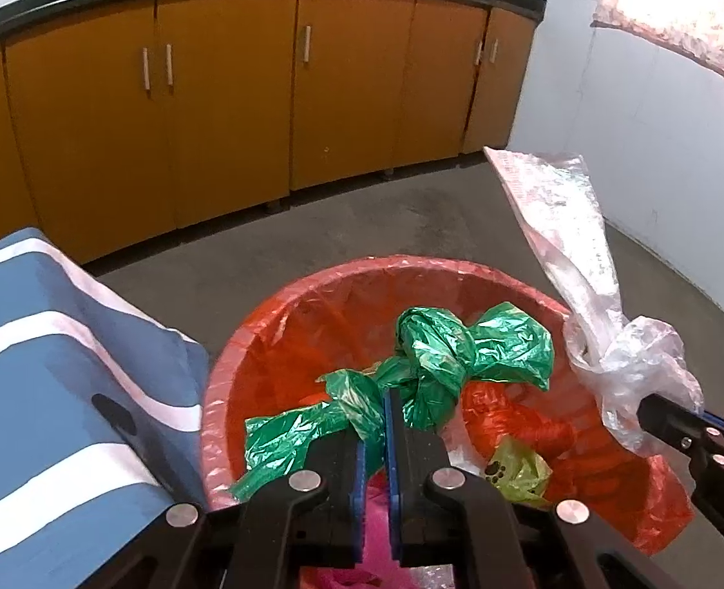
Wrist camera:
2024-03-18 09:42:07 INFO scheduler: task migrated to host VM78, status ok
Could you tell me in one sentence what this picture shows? Black robot grippers are working with knotted plastic bags over a red-lined bin, beside a blue and white striped cloth and in front of a row of brown cupboards.
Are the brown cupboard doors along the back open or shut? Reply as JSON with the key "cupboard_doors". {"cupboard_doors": "shut"}
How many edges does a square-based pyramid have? A square-based pyramid has eight edges.
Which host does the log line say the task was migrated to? Host VM78
Pick the farther one: the spot at pixel (655,136) or the spot at pixel (428,537). Answer in JSON. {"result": "spot at pixel (655,136)"}
How much distance separates the camera from the red bin at (314,296)? Answer in cm. Answer in JSON. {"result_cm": 27.4}
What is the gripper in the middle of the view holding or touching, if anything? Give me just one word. Bag
Is the green plastic bag at (443,361) in front of the spot at pixel (574,256), as seen from the camera? Answer in JSON. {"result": true}
Range to the spot at pixel (245,201)? Answer in cm. Answer in JSON. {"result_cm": 115.4}
